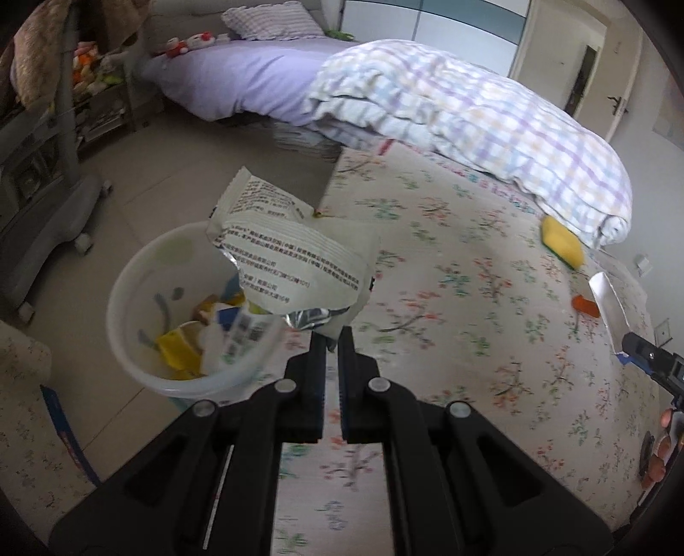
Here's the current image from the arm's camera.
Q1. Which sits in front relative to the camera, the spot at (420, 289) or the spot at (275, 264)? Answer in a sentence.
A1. The spot at (275, 264) is in front.

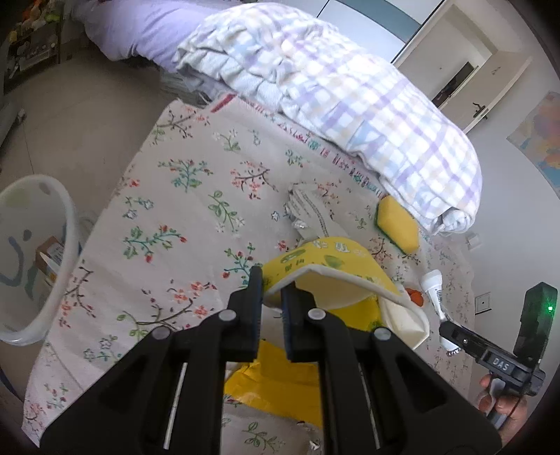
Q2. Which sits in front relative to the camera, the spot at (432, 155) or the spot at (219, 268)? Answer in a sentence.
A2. The spot at (219, 268) is in front.

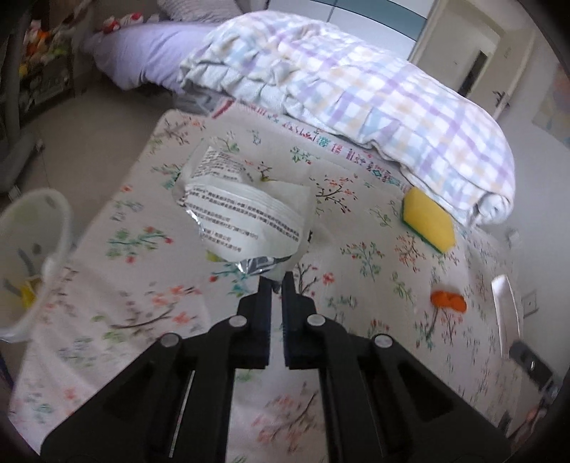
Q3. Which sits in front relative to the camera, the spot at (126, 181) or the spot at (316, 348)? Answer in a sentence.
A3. The spot at (316, 348) is in front.

